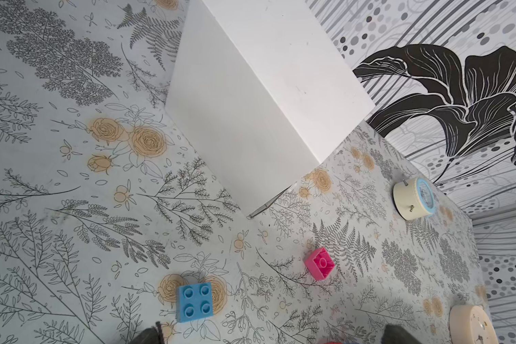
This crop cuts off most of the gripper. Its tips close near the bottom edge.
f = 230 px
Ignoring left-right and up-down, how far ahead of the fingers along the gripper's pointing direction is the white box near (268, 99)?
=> 14.8cm more.
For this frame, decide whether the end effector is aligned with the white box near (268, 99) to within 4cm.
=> No.
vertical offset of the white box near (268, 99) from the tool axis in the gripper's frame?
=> It's 7.5cm up.
